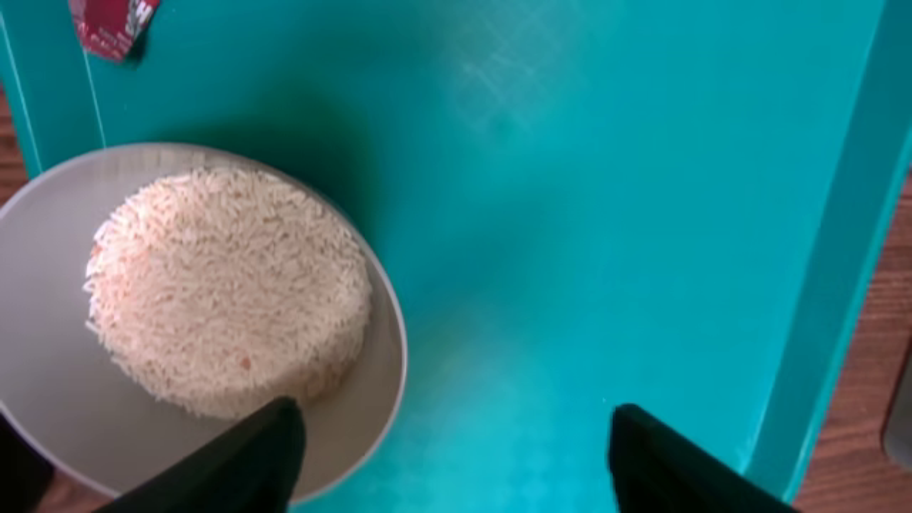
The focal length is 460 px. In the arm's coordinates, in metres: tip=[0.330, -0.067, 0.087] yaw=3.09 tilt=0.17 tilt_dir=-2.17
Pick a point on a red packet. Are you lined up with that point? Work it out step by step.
Red packet: pixel (106, 26)
Where the gripper would land: (434, 271)
Gap right in the picture ≈ -0.101 m
Gap up in the picture ≈ 0.085 m
Picture right, in the arm's axes = (cos(yaw), sin(yaw)) = (cos(3.09), sin(3.09)) = (-0.999, 0.052)
Picture up, in the arm's axes = (-sin(yaw), cos(yaw)) = (-0.052, -0.999)
Move = gap right × picture right + gap up × picture up = -0.101 × (-0.999, 0.052) + 0.085 × (-0.052, -0.999) = (0.096, -0.090) m
Goal = tip + move = (0.330, -0.067) + (0.096, -0.090) = (0.426, -0.157) m
Length of the move = √(0.096² + (-0.090)²) = 0.132 m
Lined up (within 0.02 m)? 0.132 ≥ 0.02, so no
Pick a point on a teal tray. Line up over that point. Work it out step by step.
Teal tray: pixel (609, 166)
Where the gripper would land: (434, 271)
Gap right in the picture ≈ 0.067 m
Gap up in the picture ≈ 0.042 m
Picture right, in the arm's axes = (cos(yaw), sin(yaw)) = (cos(3.09), sin(3.09)) = (-0.999, 0.052)
Picture up, in the arm's axes = (-sin(yaw), cos(yaw)) = (-0.052, -0.999)
Move = gap right × picture right + gap up × picture up = 0.067 × (-0.999, 0.052) + 0.042 × (-0.052, -0.999) = (-0.069, -0.038) m
Goal = tip + move = (0.330, -0.067) + (-0.069, -0.038) = (0.261, -0.105) m
Length of the move = √((-0.069)² + (-0.038)²) = 0.079 m
Lined up already (within 0.02 m)? 0.079 ≥ 0.02, so no
